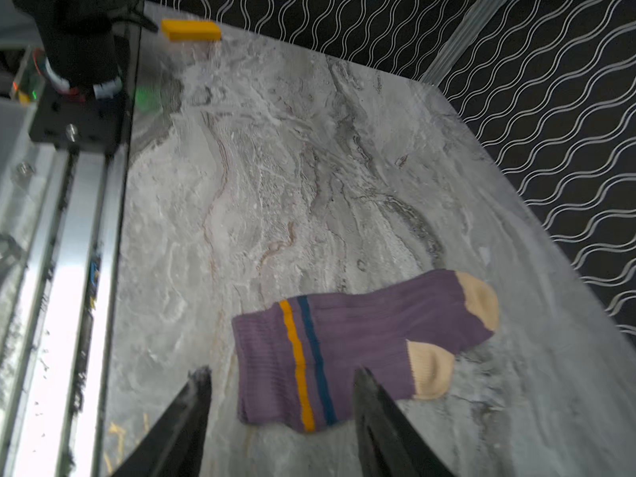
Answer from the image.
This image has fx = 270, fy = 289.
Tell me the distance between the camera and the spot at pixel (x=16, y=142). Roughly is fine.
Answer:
roughly 20 centimeters
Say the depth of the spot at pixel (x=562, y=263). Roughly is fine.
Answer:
roughly 54 centimeters
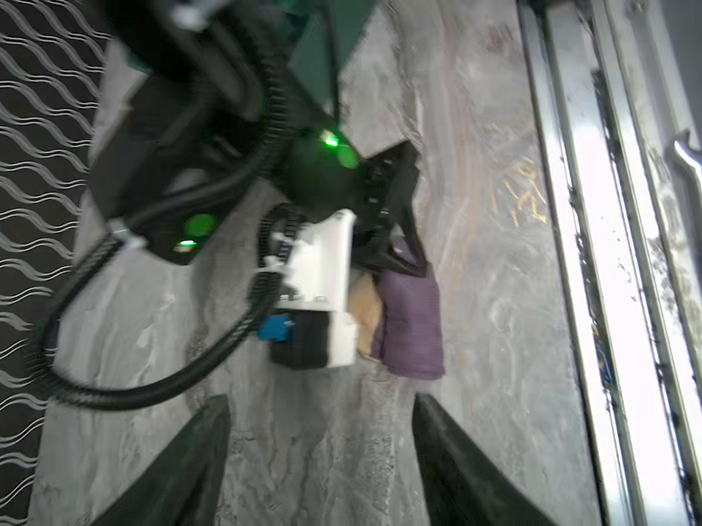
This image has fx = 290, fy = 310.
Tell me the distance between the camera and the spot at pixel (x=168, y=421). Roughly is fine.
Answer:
roughly 36 centimeters
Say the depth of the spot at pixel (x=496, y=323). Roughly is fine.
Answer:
roughly 26 centimeters
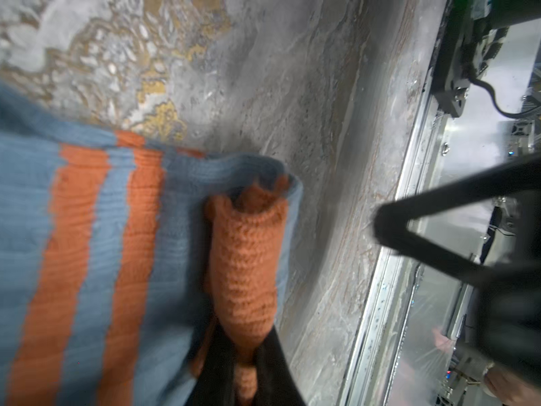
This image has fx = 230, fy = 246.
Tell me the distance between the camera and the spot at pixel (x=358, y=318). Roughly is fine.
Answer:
roughly 20 centimeters
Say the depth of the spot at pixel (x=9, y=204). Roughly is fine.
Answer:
roughly 4 centimeters
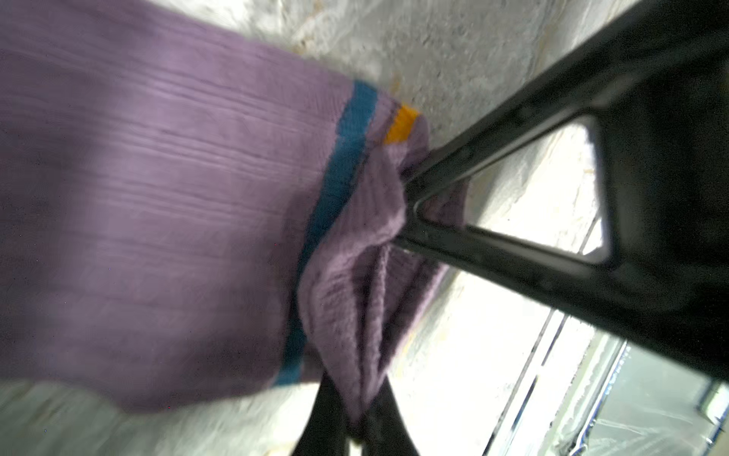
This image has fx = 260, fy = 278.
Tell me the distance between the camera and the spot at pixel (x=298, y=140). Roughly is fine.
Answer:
roughly 8 centimeters
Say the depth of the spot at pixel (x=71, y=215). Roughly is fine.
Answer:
roughly 6 centimeters
